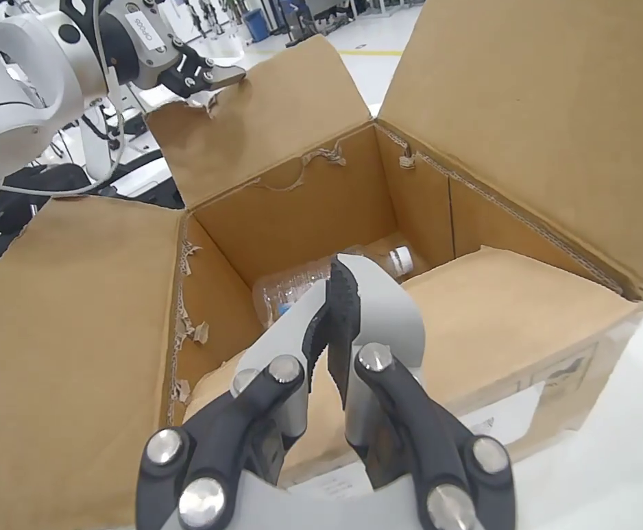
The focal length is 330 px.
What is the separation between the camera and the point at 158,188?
207.3 cm

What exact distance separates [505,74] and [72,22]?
12.77 inches

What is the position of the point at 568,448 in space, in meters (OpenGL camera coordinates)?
(0.184, -0.137, -0.223)

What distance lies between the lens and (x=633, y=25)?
0.170 metres

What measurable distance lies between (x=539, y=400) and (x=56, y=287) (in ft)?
1.002

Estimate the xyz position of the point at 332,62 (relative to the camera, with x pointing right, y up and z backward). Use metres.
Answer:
(0.010, 0.221, -0.368)

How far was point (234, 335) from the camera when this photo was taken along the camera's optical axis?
31.3cm

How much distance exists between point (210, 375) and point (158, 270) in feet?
0.338

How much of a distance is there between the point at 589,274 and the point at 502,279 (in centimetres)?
4.2

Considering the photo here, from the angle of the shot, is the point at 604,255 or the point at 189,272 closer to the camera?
the point at 604,255

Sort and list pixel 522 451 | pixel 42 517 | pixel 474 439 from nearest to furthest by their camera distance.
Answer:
pixel 474 439 < pixel 42 517 < pixel 522 451

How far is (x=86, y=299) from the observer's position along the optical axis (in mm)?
225

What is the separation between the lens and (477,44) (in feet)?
0.839

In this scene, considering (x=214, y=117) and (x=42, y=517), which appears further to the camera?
(x=214, y=117)

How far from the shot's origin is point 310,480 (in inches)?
5.79

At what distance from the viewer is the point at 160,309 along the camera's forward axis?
0.243 meters

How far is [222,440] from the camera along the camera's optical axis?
0.218 ft
